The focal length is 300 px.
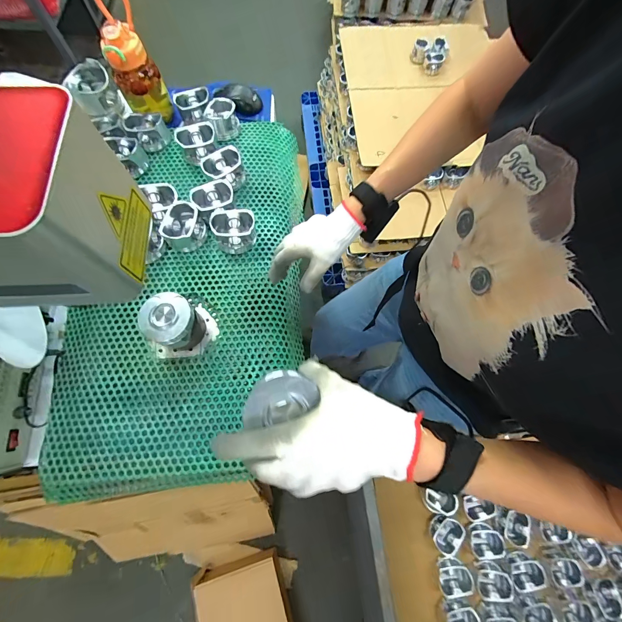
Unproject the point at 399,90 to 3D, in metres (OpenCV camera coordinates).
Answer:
(0.350, -0.871, 1.195)

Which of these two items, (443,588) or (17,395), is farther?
(443,588)

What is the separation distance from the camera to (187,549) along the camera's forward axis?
950 mm

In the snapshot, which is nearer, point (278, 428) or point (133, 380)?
point (278, 428)

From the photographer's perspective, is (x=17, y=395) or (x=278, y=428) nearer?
(x=278, y=428)

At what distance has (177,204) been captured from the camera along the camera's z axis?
21.38 inches

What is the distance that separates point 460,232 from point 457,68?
1.42 metres

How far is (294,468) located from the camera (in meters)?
0.24

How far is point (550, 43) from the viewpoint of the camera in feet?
0.58

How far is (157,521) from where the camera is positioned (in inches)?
34.29

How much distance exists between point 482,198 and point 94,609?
8.373ft

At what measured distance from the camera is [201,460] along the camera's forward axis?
443mm

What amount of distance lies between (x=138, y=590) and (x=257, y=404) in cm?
227.8

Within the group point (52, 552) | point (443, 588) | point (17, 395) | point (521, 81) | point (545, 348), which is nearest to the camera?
point (545, 348)

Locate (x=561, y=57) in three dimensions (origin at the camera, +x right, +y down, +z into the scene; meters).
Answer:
(0.143, -0.144, 0.171)

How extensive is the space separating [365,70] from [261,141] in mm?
909

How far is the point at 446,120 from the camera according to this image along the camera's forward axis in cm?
35.0

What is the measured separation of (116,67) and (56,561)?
1.37 meters

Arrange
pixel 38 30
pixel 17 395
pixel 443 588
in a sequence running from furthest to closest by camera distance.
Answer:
1. pixel 38 30
2. pixel 443 588
3. pixel 17 395

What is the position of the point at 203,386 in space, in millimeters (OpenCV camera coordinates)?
(-168, 120, 477)

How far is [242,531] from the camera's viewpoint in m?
0.94

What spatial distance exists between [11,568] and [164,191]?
50.59 inches

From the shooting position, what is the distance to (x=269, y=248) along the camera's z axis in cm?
55.8
